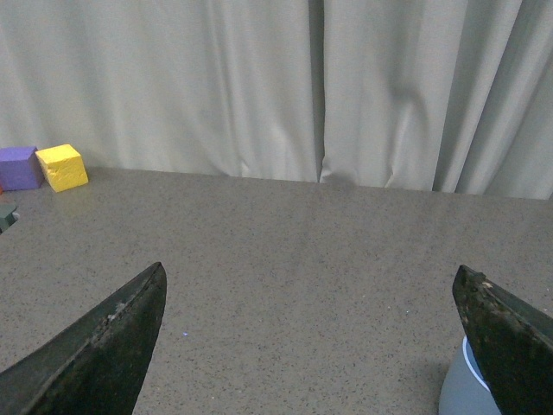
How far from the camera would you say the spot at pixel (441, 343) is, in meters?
About 0.391 m
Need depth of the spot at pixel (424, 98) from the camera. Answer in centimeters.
About 59.2 cm
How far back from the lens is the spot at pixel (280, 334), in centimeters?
About 39.4 cm
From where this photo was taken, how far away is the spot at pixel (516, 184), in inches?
About 27.3 in
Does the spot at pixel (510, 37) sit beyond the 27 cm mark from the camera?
Yes
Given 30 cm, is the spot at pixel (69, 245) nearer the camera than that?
No
